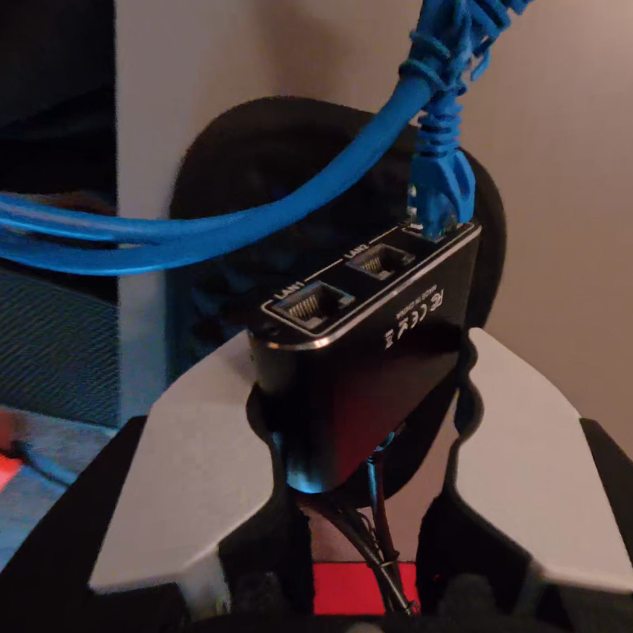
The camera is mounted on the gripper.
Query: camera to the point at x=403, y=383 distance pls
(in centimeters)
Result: ~11.2 centimeters
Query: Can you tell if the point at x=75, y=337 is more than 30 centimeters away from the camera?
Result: no
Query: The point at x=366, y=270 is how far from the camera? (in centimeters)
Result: ~10.1 centimeters
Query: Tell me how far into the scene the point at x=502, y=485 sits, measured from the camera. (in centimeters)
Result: ~6.9 centimeters
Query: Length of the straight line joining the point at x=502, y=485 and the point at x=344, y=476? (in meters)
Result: ~0.051 meters
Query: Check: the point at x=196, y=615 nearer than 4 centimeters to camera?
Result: no
